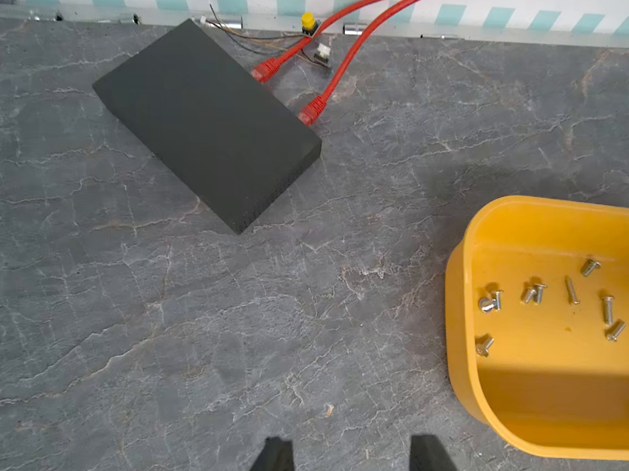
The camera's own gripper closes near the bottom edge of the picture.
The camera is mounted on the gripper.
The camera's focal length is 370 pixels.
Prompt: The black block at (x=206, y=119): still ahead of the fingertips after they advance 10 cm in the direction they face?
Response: Yes.

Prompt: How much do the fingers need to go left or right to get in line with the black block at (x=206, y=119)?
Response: Looks like 11.1 cm left.

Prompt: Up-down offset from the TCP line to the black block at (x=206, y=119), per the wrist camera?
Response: Jog 4.3 cm up.

